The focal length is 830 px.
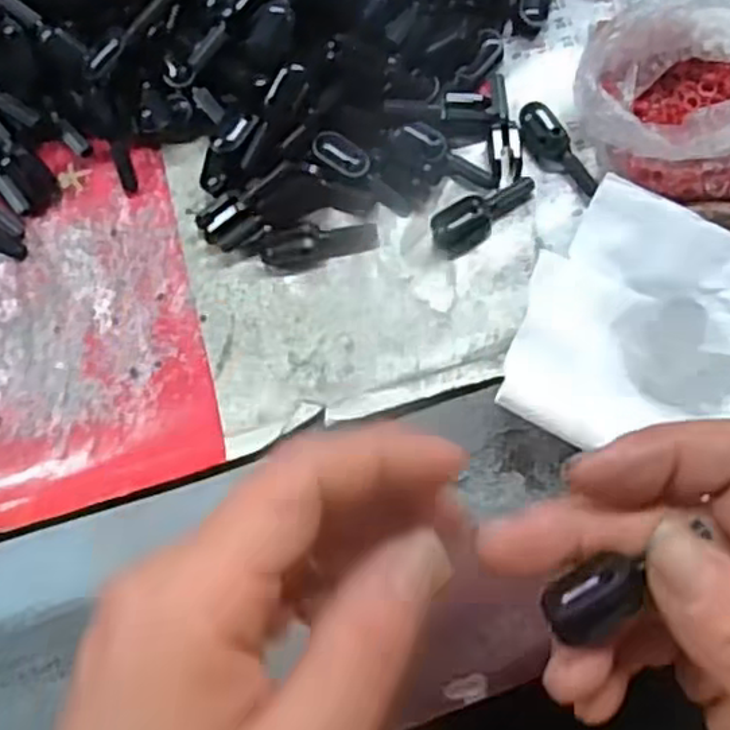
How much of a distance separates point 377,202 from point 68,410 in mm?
134

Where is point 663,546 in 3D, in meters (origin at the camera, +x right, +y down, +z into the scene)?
(0.069, 0.041, 0.190)

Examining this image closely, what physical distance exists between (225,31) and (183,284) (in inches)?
3.74

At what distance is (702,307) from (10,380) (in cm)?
25.3

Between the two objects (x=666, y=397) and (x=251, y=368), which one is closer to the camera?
(x=666, y=397)

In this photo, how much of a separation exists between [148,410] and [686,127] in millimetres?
222

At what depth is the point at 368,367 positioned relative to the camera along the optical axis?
0.306 metres

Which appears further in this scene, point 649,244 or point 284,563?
point 649,244

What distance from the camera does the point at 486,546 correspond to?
0.205 m

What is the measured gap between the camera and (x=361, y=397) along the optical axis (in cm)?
30.3

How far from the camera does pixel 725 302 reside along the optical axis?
28.7 cm

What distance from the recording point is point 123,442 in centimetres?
31.2

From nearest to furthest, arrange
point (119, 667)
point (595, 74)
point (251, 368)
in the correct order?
point (119, 667) → point (595, 74) → point (251, 368)

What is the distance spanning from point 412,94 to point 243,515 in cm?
19.4

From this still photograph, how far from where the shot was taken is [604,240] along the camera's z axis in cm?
28.6

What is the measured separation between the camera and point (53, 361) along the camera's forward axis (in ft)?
1.058

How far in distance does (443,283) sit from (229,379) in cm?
8.5

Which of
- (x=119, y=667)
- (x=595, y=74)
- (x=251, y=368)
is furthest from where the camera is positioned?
(x=251, y=368)

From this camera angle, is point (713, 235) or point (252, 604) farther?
point (713, 235)

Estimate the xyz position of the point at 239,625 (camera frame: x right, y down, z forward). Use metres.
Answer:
(-0.024, 0.051, 0.180)

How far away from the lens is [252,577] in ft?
0.597

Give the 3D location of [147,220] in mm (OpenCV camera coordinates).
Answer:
(-83, -57, 328)

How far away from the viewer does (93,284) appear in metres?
0.326
